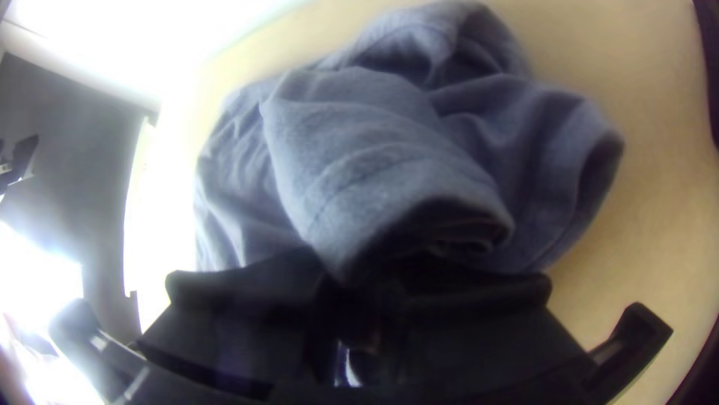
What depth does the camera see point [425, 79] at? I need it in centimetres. Around 12.5 centimetres
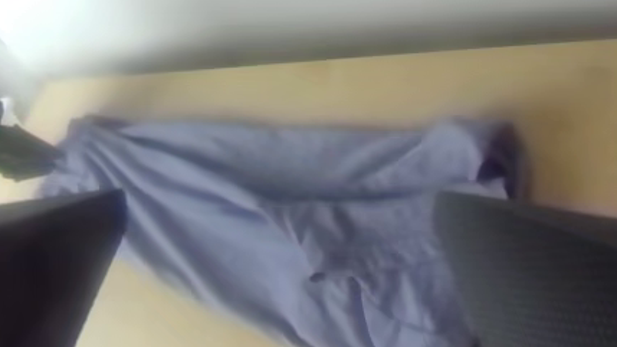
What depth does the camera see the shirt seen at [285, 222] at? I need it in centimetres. Around 45.7 centimetres
